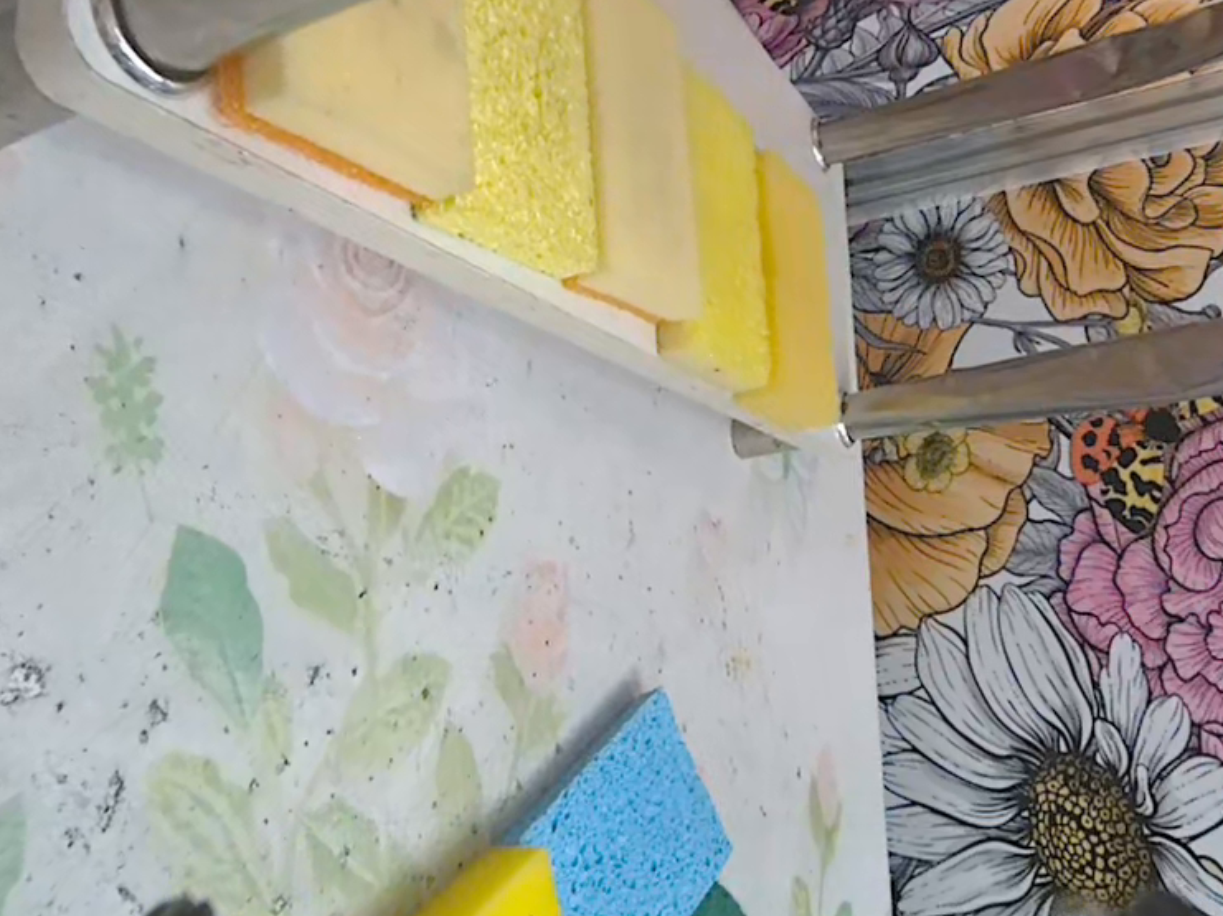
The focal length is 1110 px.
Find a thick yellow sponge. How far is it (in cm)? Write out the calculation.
Pixel: (718, 345)
Edges: (716, 91), (716, 383)
Size in pixels = 383 - 91 = 292 px
Real size ≈ 11.6 cm
Depth = focal length · real size / size in pixels = 1110 · 11.6 / 292 = 44.1 cm
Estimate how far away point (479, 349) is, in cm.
43.4
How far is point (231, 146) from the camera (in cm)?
24.9
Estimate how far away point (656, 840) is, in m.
0.45
